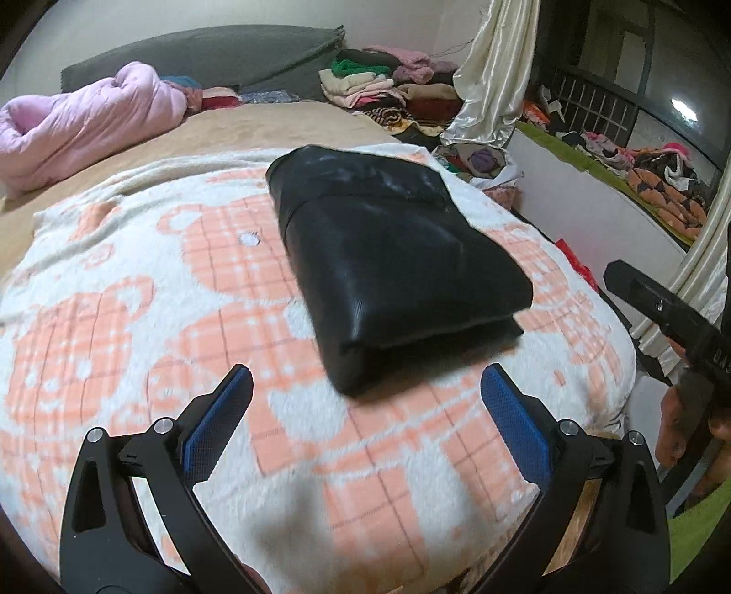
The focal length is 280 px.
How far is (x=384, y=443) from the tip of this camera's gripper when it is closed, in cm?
9.2

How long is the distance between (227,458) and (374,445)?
104 mm

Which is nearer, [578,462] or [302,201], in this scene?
[578,462]

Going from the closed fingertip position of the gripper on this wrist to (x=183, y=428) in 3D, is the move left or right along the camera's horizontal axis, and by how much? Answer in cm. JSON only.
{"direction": "left", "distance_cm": 5.4}

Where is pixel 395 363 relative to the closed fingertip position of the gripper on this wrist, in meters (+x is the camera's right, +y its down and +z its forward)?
(0.026, 0.028, 0.104)

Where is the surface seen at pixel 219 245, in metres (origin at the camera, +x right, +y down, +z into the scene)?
(-0.177, -0.055, 0.304)

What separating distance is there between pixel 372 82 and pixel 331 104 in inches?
11.75

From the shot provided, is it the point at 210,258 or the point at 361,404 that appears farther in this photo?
the point at 210,258

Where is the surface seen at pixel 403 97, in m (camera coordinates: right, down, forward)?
(0.227, -1.159, 1.381)

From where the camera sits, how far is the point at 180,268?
10.36 inches

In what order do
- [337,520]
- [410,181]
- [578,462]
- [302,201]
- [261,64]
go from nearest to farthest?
[578,462]
[337,520]
[302,201]
[410,181]
[261,64]

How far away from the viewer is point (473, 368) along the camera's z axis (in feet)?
0.80

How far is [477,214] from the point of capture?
0.48m

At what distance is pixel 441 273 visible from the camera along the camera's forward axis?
0.21m

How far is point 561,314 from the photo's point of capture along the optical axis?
1.077 feet

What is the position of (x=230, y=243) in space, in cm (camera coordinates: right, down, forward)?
(-16.5, -5.7, 31.0)

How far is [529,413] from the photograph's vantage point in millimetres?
73

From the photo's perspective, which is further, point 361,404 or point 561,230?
point 561,230

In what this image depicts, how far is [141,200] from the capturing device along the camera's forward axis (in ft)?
1.13

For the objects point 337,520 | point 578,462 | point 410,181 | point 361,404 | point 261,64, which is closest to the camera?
point 578,462

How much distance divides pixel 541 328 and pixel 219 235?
42.5cm

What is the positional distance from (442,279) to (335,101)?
173.1 centimetres

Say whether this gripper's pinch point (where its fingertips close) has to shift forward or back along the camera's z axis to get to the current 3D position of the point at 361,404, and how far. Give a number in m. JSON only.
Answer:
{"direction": "forward", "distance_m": 0.072}

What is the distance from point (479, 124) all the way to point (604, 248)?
1.08m

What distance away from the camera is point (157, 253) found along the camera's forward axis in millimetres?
271

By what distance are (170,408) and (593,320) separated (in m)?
0.54

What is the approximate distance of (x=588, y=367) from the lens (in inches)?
10.44
